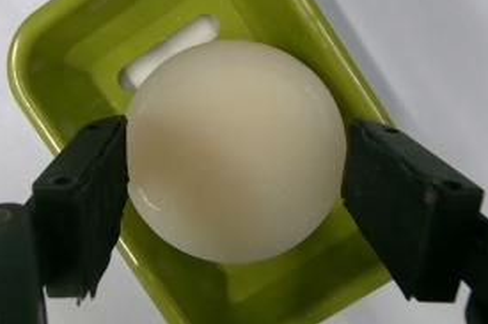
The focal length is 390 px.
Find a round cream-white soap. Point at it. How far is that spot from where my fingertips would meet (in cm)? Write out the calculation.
Where the fingertips would meet: pixel (228, 135), depth ~ 11.2 cm
Round cream-white soap: pixel (236, 137), depth ~ 9.0 cm
Ahead = object depth - fingertip depth = 9.0 - 11.2 = -2.2 cm
Right of the fingertips ~ 0.0 cm
Down from the fingertips ~ -0.1 cm
Distance = sqrt(ahead**2 + right**2 + down**2) = sqrt((-2.2)**2 + 0.0**2 + (-0.1)**2) = 2.2 cm
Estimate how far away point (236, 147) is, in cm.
9.0
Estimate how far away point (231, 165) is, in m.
0.091
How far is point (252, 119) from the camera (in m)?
0.090
